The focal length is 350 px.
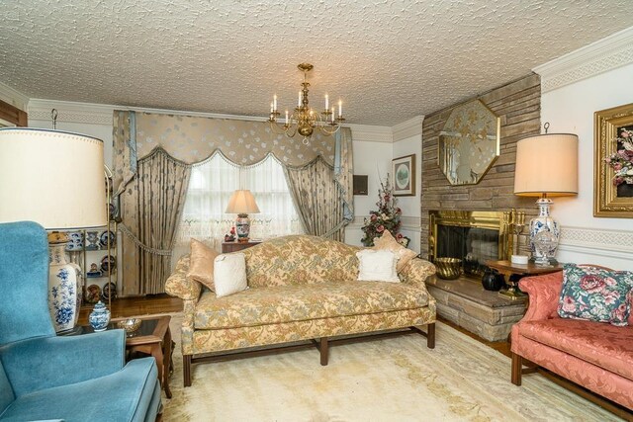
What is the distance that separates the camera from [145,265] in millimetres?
4797

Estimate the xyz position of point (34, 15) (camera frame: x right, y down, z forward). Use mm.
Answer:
(-1960, -1359, 2457)

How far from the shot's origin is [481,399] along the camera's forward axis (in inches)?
88.9

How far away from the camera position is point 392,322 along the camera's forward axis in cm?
302

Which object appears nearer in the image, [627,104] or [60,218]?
[60,218]

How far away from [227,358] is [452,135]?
3.72m

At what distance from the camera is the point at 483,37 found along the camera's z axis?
2752mm

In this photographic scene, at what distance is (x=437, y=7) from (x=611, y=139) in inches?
70.3

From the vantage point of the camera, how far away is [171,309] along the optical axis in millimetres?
4273

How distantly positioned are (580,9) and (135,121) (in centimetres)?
477

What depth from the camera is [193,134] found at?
16.1ft

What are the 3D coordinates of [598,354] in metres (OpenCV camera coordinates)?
(1.57, 0.80, 1.97)

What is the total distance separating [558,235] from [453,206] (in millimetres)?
1575

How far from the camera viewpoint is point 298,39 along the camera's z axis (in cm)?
279

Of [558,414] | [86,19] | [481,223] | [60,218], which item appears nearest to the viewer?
[60,218]

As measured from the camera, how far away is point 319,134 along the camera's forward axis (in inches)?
217

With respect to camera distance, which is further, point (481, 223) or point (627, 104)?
point (481, 223)

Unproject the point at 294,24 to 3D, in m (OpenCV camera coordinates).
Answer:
(-0.16, -1.36, 2.57)

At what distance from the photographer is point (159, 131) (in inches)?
189

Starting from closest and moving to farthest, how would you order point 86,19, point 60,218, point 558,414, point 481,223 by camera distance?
1. point 60,218
2. point 558,414
3. point 86,19
4. point 481,223

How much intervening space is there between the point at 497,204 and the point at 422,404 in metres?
2.51

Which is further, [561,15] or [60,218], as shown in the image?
[561,15]

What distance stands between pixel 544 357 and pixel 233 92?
383 cm
